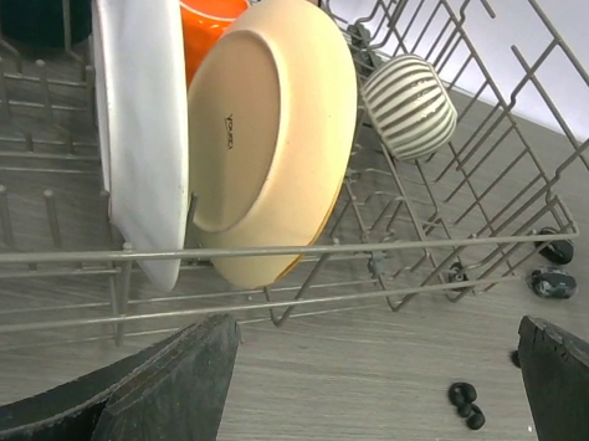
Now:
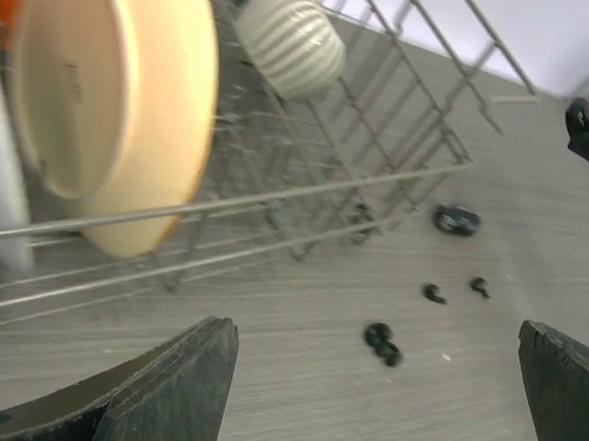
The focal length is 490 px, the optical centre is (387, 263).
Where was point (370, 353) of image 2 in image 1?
[453, 412]
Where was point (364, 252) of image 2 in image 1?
[456, 310]
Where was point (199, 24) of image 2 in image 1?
[343, 90]
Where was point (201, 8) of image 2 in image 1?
[347, 76]
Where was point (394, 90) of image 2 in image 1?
[499, 157]
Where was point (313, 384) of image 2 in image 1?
[394, 434]
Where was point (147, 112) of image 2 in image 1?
[288, 161]
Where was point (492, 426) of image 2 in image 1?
out of view
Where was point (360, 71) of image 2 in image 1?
[468, 137]
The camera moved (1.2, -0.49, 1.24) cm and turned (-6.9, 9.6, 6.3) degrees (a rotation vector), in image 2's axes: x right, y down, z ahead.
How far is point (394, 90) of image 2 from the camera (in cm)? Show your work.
Same point in image 1: (499, 157)
Lens distortion: small
Corrected for the turn = (499, 157) rotated by (6.9, -9.6, -6.3) degrees = (402, 89)
Parallax in x = 402 - 394 = 8 px, too small to triangulate
Estimated depth ~ 68.5 cm
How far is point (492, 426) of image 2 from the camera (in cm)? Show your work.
Same point in image 1: out of view, so can't triangulate
Estimated depth ~ 50.3 cm
